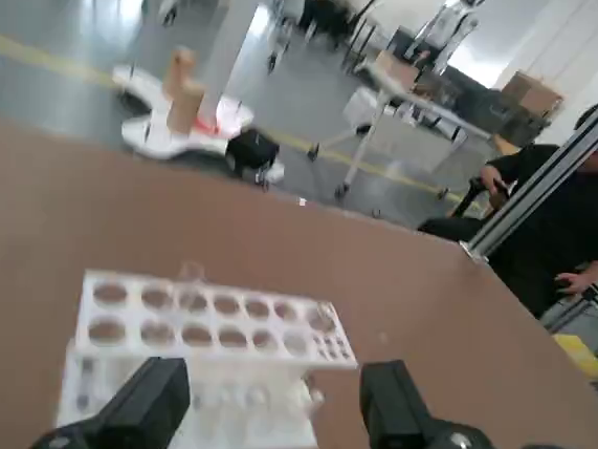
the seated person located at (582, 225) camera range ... 59.1 inches
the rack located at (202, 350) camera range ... 11.4 inches
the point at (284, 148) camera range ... 110.7 inches
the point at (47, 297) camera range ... 14.4 inches
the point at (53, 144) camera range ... 20.8 inches
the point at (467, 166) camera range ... 113.4 inches
